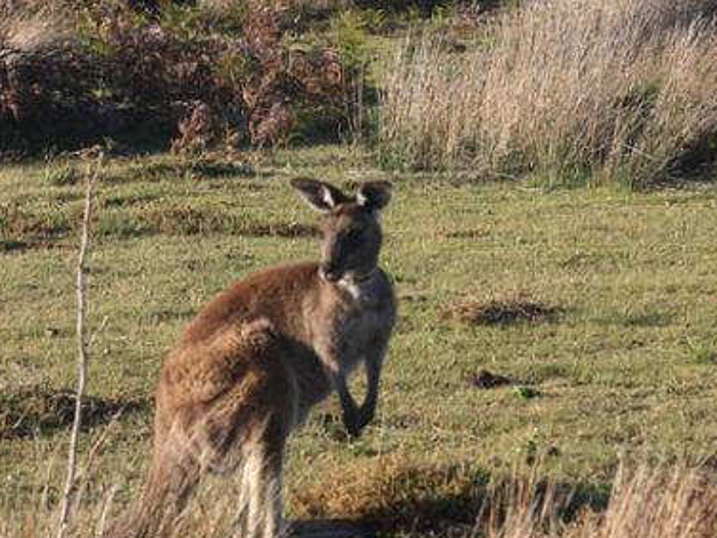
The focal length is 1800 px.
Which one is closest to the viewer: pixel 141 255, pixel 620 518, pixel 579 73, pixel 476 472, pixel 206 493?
pixel 620 518

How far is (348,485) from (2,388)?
7.64ft

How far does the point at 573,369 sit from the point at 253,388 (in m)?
3.11

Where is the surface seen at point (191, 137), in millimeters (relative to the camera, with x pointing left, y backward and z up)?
(1337, -14377, 1049)

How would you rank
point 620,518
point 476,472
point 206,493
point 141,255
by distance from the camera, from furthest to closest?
1. point 141,255
2. point 476,472
3. point 206,493
4. point 620,518

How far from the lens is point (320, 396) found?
21.3 ft

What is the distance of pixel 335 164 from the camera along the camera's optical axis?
14012 mm

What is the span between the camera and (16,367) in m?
8.83

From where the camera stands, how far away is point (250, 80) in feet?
50.2

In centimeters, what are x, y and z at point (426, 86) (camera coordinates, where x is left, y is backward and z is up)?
(-53, -1390, 141)

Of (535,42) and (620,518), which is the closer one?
(620,518)

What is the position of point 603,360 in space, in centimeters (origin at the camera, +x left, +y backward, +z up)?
(-119, -875, -44)

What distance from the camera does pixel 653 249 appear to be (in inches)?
437

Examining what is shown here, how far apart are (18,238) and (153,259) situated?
3.75ft

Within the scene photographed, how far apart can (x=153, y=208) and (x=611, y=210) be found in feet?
10.4

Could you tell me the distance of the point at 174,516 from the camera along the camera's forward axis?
17.1ft

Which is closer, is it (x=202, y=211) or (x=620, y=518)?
(x=620, y=518)

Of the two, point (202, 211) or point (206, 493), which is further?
point (202, 211)

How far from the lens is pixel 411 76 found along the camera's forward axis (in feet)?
46.2

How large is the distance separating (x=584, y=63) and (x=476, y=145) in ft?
3.44

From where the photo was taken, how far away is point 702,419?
7.72 metres

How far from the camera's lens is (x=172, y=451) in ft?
19.0

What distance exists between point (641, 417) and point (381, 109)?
271 inches
